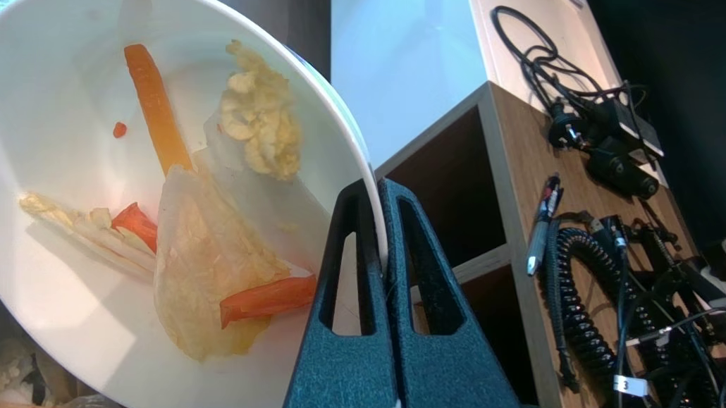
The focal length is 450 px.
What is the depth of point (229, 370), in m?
0.158
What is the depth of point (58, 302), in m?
0.153
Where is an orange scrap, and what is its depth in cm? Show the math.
Location: (170, 149)
Edges: (134, 44), (175, 163)
Apparent size = √((175 - 134)² + (163 - 44)²) = 126 px
Physical size ≈ 3.8 cm
Depth = focal length · physical size / apparent size = 450 · 3.8 / 126 = 13.6 cm
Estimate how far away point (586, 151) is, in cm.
52.7
